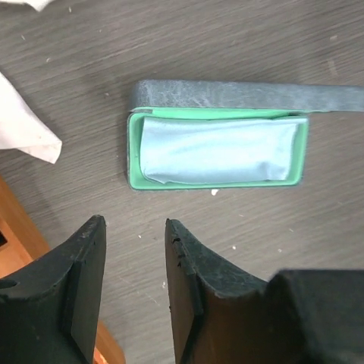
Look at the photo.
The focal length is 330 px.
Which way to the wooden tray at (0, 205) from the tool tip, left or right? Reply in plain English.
Relative to my fingers, the wooden tray at (0, 205) is on my left.
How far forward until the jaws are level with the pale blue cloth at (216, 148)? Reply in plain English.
For the fingertips to be even with the pale blue cloth at (216, 148), the arm must advance 13.3 cm.
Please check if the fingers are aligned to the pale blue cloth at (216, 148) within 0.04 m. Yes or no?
no
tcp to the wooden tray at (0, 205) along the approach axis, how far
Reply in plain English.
Measured along the approach axis, the fingertips are short of the wooden tray at (0, 205) by 6.4 cm.
